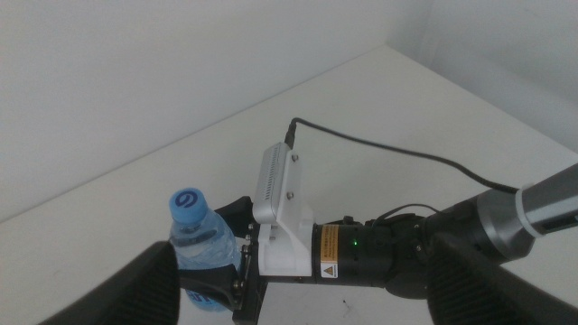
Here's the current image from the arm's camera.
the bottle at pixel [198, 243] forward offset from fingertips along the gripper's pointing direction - 20.1 cm
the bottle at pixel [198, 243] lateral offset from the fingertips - 8.1 cm left
